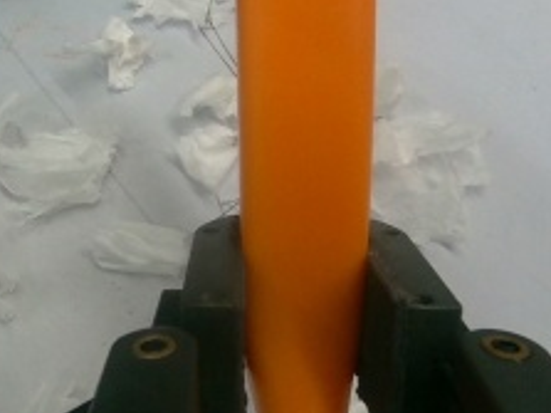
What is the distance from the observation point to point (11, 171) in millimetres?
251

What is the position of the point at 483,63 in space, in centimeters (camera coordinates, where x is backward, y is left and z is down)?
(-29.3, -11.0, -7.6)

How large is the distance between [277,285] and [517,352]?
37 millimetres

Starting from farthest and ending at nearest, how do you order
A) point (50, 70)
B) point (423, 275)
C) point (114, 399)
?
1. point (50, 70)
2. point (423, 275)
3. point (114, 399)

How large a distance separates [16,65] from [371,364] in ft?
0.925

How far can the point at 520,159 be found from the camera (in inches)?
10.13

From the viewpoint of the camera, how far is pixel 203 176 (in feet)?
0.808

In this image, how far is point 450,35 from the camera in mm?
305

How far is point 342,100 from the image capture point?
0.279 feet

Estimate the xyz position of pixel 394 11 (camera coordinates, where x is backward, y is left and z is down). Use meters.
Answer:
(-0.317, -0.068, -0.112)

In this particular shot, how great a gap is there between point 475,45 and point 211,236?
9.86 inches

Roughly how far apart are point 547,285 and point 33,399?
207mm

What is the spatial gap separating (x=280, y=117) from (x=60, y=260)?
17.3 centimetres

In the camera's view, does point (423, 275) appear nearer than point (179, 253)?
Yes

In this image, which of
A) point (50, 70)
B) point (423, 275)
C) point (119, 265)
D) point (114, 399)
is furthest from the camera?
point (50, 70)

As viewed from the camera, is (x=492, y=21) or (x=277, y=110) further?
(x=492, y=21)

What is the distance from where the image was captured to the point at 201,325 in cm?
7.5

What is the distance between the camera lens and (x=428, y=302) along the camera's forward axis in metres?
0.078

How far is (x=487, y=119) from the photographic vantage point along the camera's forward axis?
271 mm

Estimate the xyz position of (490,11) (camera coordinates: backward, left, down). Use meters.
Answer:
(-0.316, -0.122, -0.111)

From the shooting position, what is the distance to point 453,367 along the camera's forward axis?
74 millimetres

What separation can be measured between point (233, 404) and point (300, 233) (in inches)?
1.12

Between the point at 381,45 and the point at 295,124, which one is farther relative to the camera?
the point at 381,45
